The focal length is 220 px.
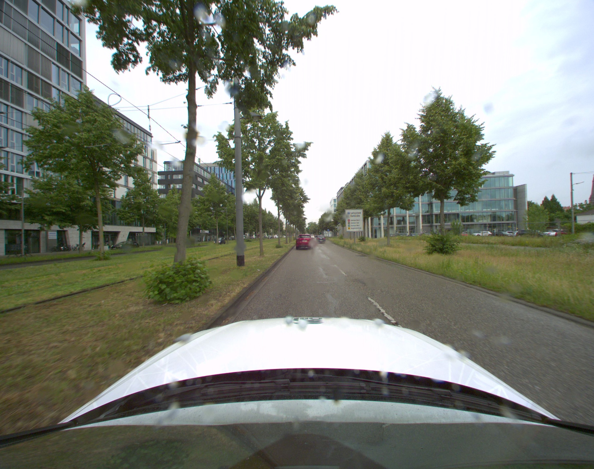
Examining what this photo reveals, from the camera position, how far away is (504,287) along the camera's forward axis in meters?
5.57

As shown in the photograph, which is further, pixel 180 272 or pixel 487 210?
pixel 487 210

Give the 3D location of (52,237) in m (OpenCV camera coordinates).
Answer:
(-37.64, 0.62, 33.66)

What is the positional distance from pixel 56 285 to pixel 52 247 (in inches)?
1569

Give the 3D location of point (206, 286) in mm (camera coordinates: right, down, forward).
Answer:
(-2161, 1189, 5049)

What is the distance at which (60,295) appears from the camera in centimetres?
574

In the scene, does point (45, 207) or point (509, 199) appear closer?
point (45, 207)

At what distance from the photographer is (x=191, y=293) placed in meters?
4.65

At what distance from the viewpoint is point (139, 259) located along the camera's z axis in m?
15.4

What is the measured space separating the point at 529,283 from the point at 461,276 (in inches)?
66.2

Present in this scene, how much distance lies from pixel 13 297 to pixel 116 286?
6.44 ft

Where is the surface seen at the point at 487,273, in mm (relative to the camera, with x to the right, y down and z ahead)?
(5729, 1225, 6840)

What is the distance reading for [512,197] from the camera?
217ft

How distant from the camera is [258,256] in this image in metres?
14.9

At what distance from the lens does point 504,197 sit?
66.5m

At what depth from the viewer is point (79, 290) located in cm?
622

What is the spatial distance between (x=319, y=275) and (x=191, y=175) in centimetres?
551

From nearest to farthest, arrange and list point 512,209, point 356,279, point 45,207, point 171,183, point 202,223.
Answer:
point 171,183
point 356,279
point 45,207
point 202,223
point 512,209

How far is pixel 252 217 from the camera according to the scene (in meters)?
56.1

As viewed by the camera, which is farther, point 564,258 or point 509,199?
point 509,199

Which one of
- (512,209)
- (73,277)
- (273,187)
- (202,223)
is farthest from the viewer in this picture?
(512,209)

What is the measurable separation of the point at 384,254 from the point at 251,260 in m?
8.56

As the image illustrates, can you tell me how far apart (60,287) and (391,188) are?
23176mm
